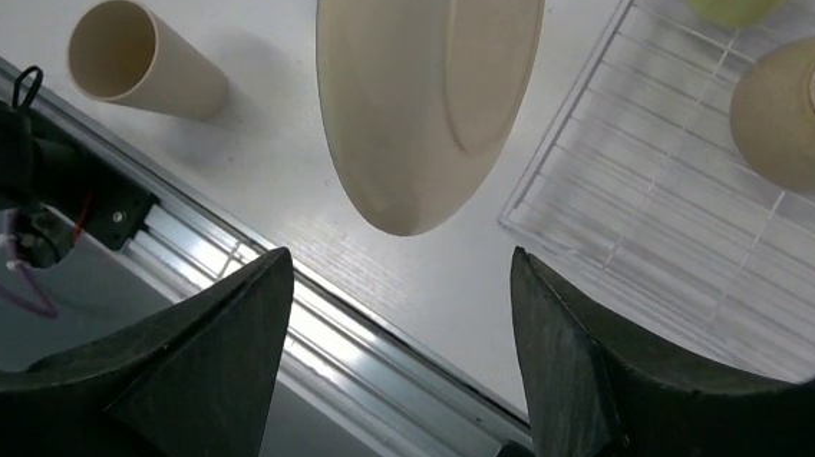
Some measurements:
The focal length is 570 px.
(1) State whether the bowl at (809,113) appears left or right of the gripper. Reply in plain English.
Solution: That's right.
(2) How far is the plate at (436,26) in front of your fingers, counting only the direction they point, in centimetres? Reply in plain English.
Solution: Approximately 3.4 centimetres.
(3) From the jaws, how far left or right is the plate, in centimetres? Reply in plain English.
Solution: It comes to 0.9 centimetres right.
